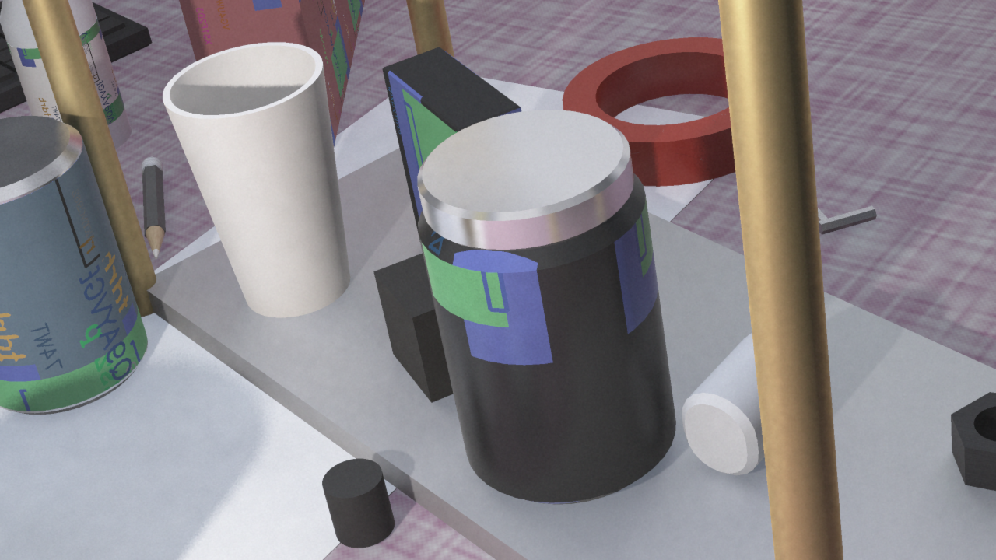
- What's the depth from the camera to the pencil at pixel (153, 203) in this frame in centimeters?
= 88.0
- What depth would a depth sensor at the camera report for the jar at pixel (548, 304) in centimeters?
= 57.8
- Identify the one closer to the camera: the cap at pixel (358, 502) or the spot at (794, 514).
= spot at (794, 514)
